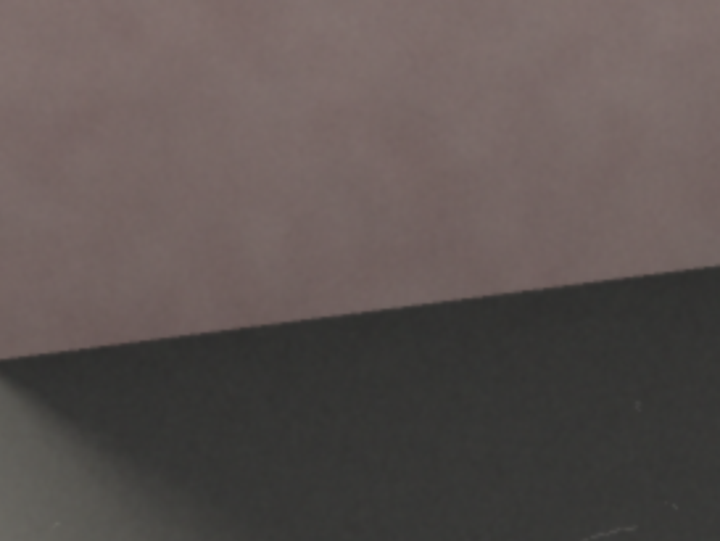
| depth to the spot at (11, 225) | 64 cm. |
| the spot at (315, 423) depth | 65 cm. |
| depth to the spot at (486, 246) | 68 cm. |
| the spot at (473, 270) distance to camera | 69 cm. |
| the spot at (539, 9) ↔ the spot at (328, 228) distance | 10 cm. |
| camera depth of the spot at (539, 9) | 63 cm. |
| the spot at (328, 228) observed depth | 67 cm. |
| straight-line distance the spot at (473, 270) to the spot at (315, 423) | 8 cm. |
